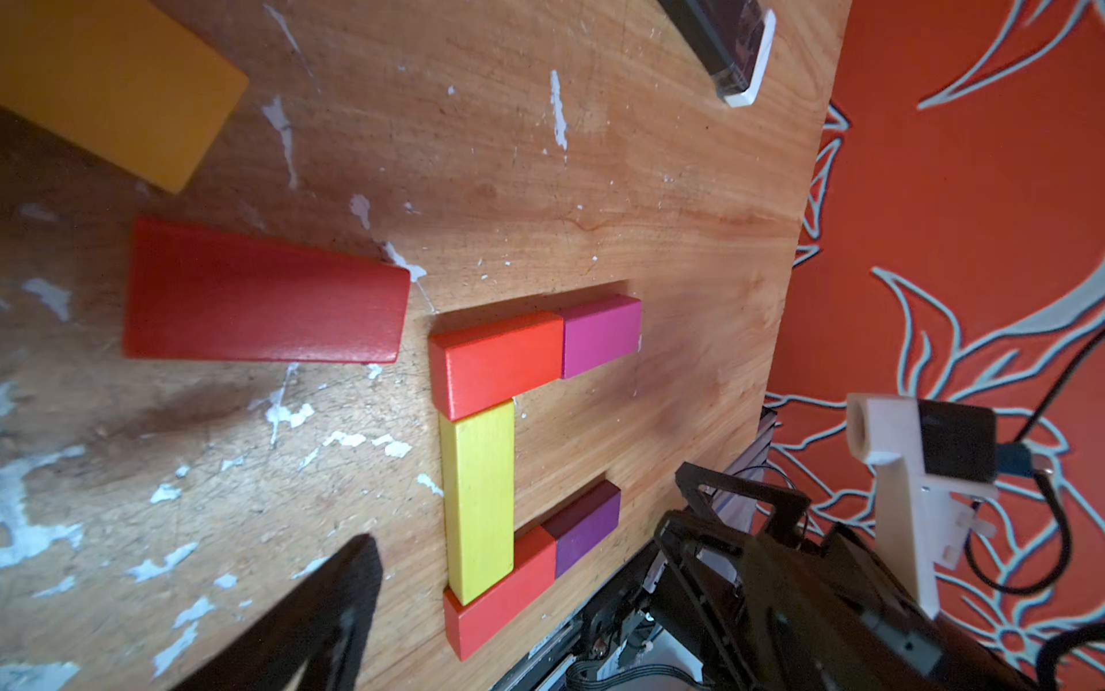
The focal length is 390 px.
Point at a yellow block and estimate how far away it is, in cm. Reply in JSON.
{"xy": [109, 75], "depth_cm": 7.5}
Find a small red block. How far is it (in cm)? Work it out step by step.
Pixel: (228, 296)
Edges: (262, 359), (272, 240)
Size in the image = √((272 − 262)² + (359 − 240)²) = 119 px
Actual size ≈ 2.9 cm
Distance from the camera = focal length × actual size ÷ size in the image = 390 × 2.9 ÷ 119 = 9.5 cm
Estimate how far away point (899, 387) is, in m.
0.461
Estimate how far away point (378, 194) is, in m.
0.122
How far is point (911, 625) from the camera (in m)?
0.156
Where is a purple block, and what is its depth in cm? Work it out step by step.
Pixel: (600, 325)
Edges: (591, 303), (607, 361)
Size in the image = √((607 − 591)² + (361 − 303)²) = 60 px
Actual size ≈ 3.1 cm
Distance from the camera = focal length × actual size ÷ size in the image = 390 × 3.1 ÷ 60 = 20.1 cm
